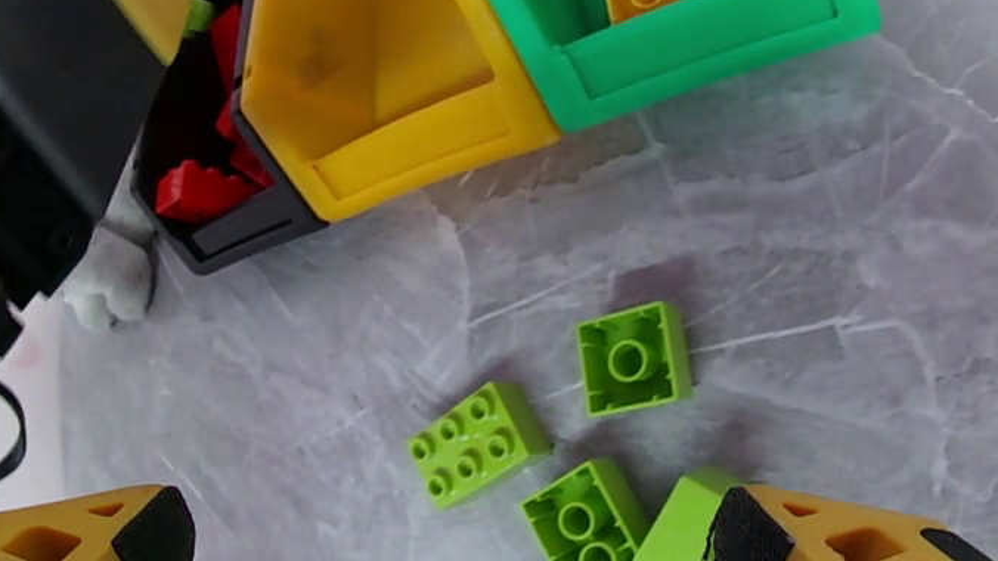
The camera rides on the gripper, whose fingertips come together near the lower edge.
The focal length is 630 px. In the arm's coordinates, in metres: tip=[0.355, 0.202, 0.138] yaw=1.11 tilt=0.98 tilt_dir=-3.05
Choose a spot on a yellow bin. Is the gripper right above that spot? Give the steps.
Yellow bin: at (387, 86)
Where the gripper would land: (693, 457)
Gap right in the image ≈ -0.136 m
Gap up in the image ≈ 0.180 m
Image right, in the arm's axes = (cos(yaw), sin(yaw)) = (cos(1.11), sin(1.11)) = (0.445, 0.896)
Image up, in the arm's axes = (-sin(yaw), cos(yaw)) = (-0.896, 0.445)
Move = gap right × image right + gap up × image up = -0.136 × (0.445, 0.896) + 0.180 × (-0.896, 0.445) = (-0.222, -0.042) m
Target = tip + move = (0.355, 0.202) + (-0.222, -0.042) = (0.133, 0.160) m
Length of the move = √((-0.222)² + (-0.042)²) = 0.226 m
Lined up (within 0.02 m)? 0.226 ≥ 0.02, so no
